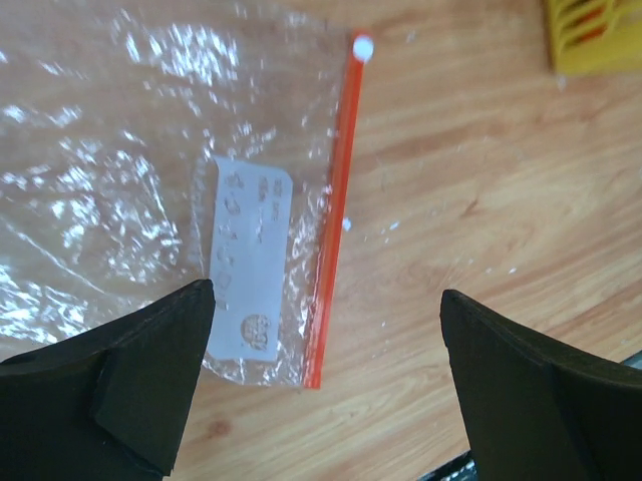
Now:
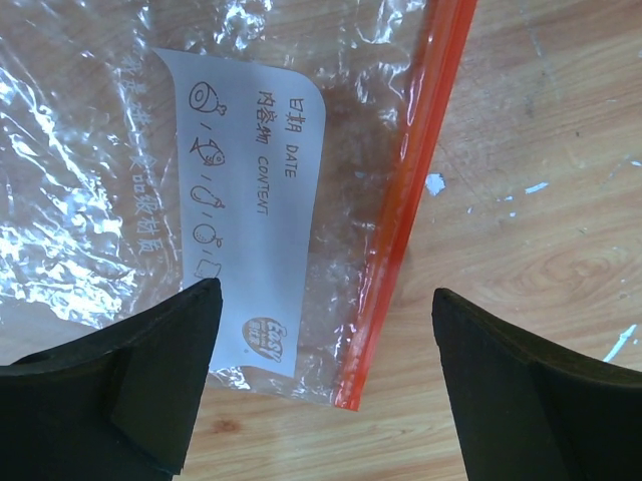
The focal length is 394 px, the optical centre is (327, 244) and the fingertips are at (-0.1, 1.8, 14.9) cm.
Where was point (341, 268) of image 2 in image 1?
[303, 276]
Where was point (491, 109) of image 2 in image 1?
[365, 188]
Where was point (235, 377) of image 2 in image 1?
[232, 369]
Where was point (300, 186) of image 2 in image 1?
[279, 226]
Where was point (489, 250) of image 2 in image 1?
[379, 261]
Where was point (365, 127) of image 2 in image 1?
[311, 194]
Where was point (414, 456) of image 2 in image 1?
[362, 441]
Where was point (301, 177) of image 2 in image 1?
[280, 221]
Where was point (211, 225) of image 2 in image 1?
[228, 250]
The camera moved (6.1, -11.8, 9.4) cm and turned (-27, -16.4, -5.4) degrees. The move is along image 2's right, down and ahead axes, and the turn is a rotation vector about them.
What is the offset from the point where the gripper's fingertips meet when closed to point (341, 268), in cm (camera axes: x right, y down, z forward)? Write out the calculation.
In image 1: (303, 276)
Lens distortion: small
Without the rotation = (303, 276) rotated by (27, 16.4, 5.4) degrees = (429, 82)
Shift in y = 82 - 268 = -186 px
Pixels from centre = 82 - 244 = -162 px
Depth = (focal length * move down - pixels from centre * move ahead) / shift = (394 * (-11.8) - (-162) * 9.4) / (-186) = (-4649.2 - (-1522.8)) / (-186) = -3126.4 / (-186) = 16.8 cm
Right of the camera = (x - centre x) * depth / focal length = (341 - 327) * 16.8 / 394 = 0.6 cm
Down from the camera = (y - centre y) * depth / focal length = (268 - 244) * 16.8 / 394 = 1.0 cm
Offset = (right, down, depth) - fingertips = (0.6, 1.0, 16.8) - (-0.1, 1.8, 14.9) = (0.7, -0.8, 1.9) cm
Would the fingertips close on that exact spot? no
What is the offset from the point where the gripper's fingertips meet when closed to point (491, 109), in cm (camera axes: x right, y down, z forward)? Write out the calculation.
In image 1: (365, 188)
Lens distortion: small
Without the rotation = (365, 188) rotated by (27, 16.4, 5.4) degrees = (528, -38)
Shift in y = -38 - 109 = -147 px
Pixels from centre = -38 - 244 = -282 px
Depth = (focal length * move down - pixels from centre * move ahead) / shift = (394 * (-11.8) - (-282) * 9.4) / (-147) = (-4649.2 - (-2650.8)) / (-147) = -1998.4 / (-147) = 13.6 cm
Right of the camera = (x - centre x) * depth / focal length = (491 - 327) * 13.6 / 394 = 5.7 cm
Down from the camera = (y - centre y) * depth / focal length = (109 - 244) * 13.6 / 394 = -4.7 cm
Offset = (right, down, depth) - fingertips = (5.7, -4.7, 13.6) - (-0.1, 1.8, 14.9) = (5.8, -6.5, -1.3) cm
Would the fingertips close on that exact spot? no
